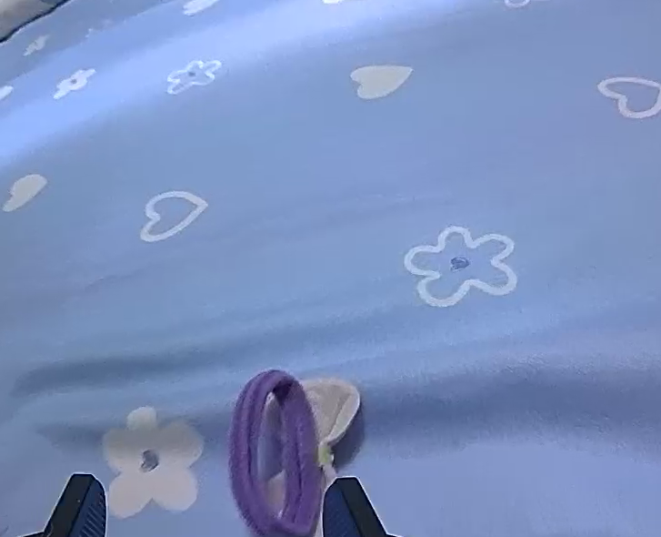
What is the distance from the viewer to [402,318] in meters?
0.195

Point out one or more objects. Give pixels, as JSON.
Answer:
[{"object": "purple hair tie", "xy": [278, 451]}]

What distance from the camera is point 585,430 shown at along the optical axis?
5.80 inches

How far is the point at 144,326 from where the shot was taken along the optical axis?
0.738 ft

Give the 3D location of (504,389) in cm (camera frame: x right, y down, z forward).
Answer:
(5.5, 3.5, 16.4)

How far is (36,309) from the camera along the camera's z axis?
25.4 centimetres

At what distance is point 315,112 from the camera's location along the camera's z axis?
0.999 ft

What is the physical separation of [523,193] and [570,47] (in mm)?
131

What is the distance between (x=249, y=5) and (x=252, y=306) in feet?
1.115

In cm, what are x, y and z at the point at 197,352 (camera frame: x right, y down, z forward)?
(-5.1, 3.2, 20.8)

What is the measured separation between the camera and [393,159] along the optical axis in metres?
0.258

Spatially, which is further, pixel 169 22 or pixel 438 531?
pixel 169 22

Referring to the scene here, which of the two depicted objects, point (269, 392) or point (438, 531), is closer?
point (438, 531)

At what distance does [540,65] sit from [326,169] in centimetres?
13.7

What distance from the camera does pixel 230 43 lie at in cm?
40.3

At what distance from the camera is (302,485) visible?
151mm

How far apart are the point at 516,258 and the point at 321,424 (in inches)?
3.72

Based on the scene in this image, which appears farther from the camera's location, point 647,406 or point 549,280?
point 549,280
